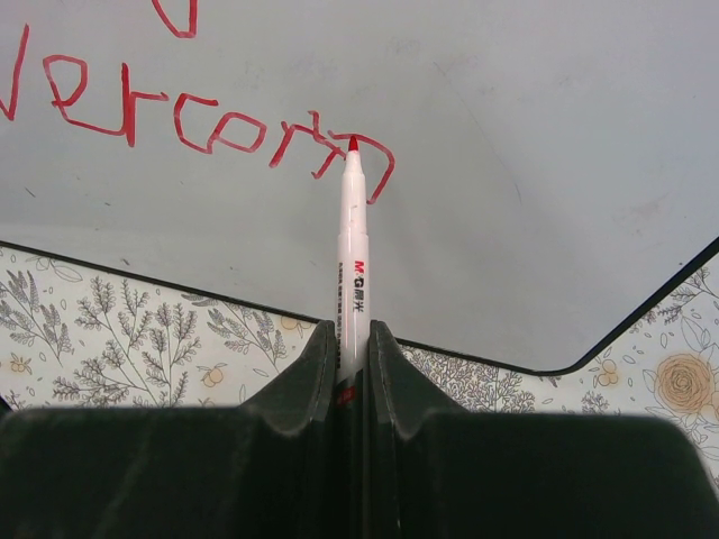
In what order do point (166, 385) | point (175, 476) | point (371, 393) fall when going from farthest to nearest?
1. point (166, 385)
2. point (371, 393)
3. point (175, 476)

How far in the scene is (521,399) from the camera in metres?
0.291

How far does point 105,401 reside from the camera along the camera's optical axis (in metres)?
0.289

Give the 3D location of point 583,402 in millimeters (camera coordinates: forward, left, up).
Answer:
(291, -149, -85)

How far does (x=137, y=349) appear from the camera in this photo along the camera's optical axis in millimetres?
292

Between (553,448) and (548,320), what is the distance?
27.8cm

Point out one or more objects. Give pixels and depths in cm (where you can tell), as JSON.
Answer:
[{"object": "board", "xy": [506, 101]}, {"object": "white red-tipped marker", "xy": [354, 258], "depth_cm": 12.8}]

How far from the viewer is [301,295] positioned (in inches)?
11.54

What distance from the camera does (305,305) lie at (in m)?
0.294

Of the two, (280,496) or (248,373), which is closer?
(280,496)

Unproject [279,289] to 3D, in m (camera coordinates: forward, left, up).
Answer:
(0.293, 0.054, -0.010)

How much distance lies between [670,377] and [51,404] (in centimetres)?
41.3

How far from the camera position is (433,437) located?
0.031 m

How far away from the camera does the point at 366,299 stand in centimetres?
12.6

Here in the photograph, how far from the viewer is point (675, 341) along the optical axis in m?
0.295

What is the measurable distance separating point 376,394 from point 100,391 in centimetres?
27.6

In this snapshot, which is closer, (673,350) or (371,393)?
(371,393)

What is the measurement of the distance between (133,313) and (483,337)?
23.4cm
